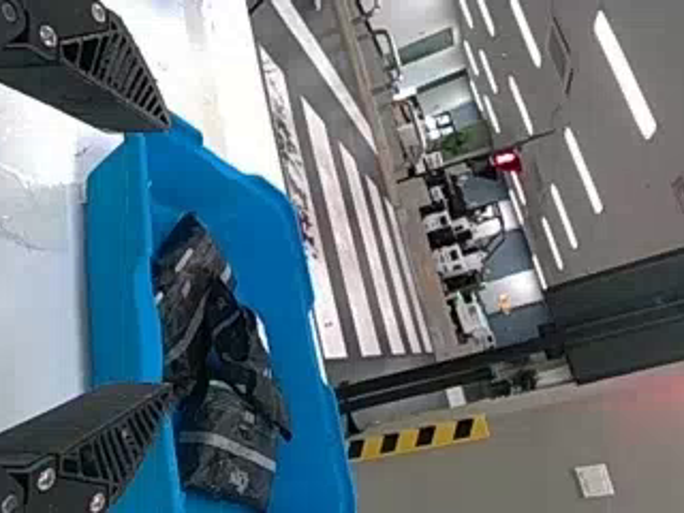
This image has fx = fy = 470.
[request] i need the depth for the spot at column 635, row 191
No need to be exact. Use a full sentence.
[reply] The spot at column 635, row 191 appears at a camera distance of 15 feet.
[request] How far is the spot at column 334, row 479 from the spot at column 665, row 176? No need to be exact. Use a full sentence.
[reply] As the crow flies, the spot at column 334, row 479 to the spot at column 665, row 176 is 15 feet.
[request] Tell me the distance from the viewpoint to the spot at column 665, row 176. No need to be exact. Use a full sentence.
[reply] From the viewpoint of this photo, the spot at column 665, row 176 is 13 feet away.
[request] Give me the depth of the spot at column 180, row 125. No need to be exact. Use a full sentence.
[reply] The range from the camera to the spot at column 180, row 125 is 1 foot.
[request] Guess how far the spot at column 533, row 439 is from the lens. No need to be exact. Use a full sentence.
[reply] Judging by eye, the spot at column 533, row 439 is 7 feet from the camera.
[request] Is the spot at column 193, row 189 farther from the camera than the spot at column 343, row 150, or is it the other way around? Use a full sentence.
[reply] Of the pair the spot at column 193, row 189 and the spot at column 343, row 150, the one farther out is the spot at column 343, row 150.
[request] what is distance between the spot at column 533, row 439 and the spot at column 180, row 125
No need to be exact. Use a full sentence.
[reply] From the spot at column 533, row 439 to the spot at column 180, row 125 it is 7 feet.
